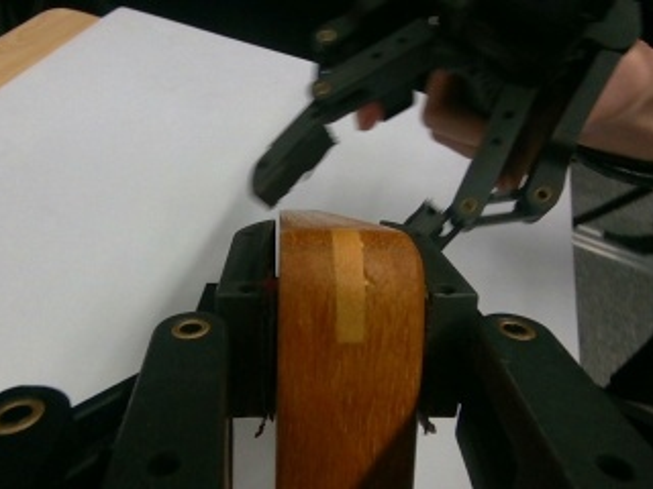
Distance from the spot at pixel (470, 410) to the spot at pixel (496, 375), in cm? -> 1.4
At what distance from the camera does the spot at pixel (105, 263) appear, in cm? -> 27.9
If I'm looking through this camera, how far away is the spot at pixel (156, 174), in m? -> 0.335
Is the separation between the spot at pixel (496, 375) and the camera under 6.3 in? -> yes
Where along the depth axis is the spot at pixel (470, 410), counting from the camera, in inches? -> 3.0
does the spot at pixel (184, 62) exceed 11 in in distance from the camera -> yes
